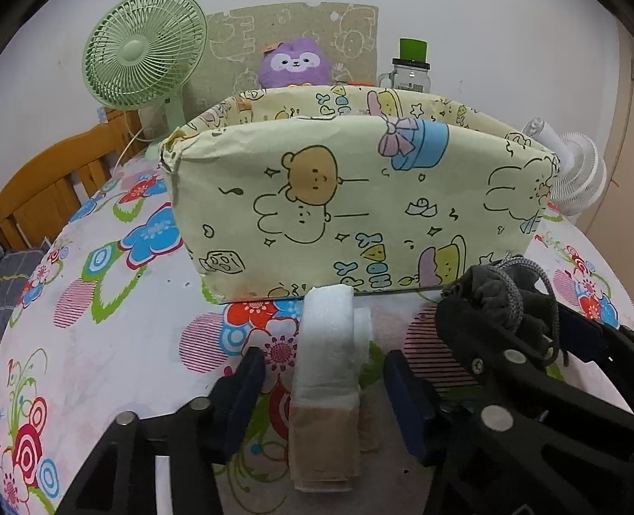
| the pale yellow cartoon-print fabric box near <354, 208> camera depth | 10 centimetres. |
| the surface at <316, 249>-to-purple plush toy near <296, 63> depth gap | 28 centimetres. |
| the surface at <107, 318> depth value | 14 centimetres. |
